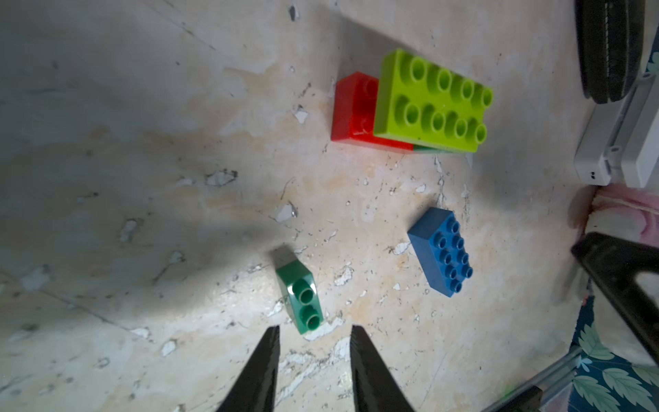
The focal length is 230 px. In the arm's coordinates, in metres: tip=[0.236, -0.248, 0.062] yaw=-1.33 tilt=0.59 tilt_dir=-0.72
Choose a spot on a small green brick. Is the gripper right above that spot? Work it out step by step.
Small green brick: pixel (301, 296)
Where the gripper would land: (292, 303)
Offset right in the picture: about 0.005 m
Offset up in the picture: about 0.004 m
Picture right, in the arm's axes = (cos(yaw), sin(yaw)) = (cos(-1.33), sin(-1.33)) = (0.238, -0.971)
Picture up, in the arm's axes = (-sin(yaw), cos(yaw)) = (0.971, 0.238)
Move = offset right * picture right + offset up * picture up = 0.005 * (0.238, -0.971) + 0.004 * (0.971, 0.238) = (0.005, -0.004) m
Target = tip + move = (0.236, -0.248) + (0.005, -0.004) = (0.241, -0.252) m
Length of the move = sqrt(0.005^2 + (-0.004)^2) = 0.006 m
Lined up (within 0.02 m)? 0.006 < 0.02, so yes
